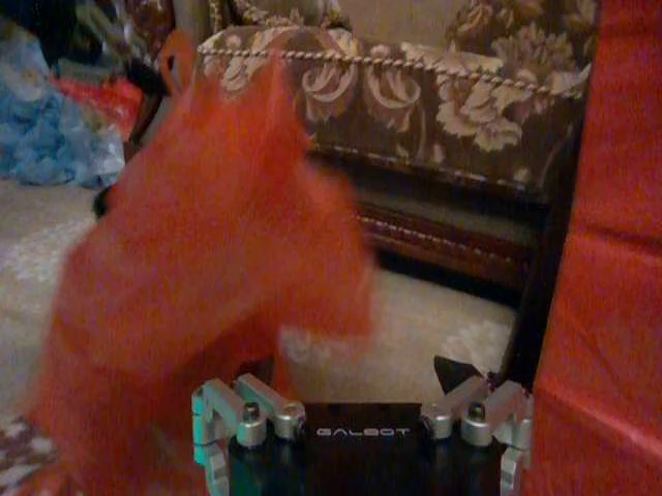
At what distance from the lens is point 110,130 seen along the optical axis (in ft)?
3.72

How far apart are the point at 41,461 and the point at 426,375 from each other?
24.79 inches

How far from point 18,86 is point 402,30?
1.45 metres

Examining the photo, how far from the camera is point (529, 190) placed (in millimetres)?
740

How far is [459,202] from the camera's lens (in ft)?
2.87

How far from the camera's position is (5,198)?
3.289 ft

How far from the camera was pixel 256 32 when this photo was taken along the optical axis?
0.87 m

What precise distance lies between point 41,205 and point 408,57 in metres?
1.12

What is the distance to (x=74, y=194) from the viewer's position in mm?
1125

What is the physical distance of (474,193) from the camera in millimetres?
857

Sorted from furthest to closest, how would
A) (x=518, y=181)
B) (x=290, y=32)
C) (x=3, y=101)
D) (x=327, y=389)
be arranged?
1. (x=3, y=101)
2. (x=290, y=32)
3. (x=518, y=181)
4. (x=327, y=389)

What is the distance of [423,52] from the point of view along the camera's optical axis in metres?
0.78

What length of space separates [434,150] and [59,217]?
1.07 meters

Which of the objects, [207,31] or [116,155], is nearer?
[207,31]

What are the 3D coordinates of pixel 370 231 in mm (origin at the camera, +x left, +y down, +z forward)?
(-100, -47, 937)

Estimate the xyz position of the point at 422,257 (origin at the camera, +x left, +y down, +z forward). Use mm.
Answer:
(-241, 7, 925)

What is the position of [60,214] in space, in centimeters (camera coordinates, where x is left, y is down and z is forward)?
(82.4, -9.0, 99.8)

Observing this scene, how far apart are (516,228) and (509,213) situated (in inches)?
1.48

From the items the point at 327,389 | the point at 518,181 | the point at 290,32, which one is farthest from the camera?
the point at 290,32

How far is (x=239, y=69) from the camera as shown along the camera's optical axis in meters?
0.86

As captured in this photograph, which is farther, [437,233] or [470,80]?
[437,233]

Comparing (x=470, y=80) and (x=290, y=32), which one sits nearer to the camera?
(x=470, y=80)

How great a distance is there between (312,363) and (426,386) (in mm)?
229
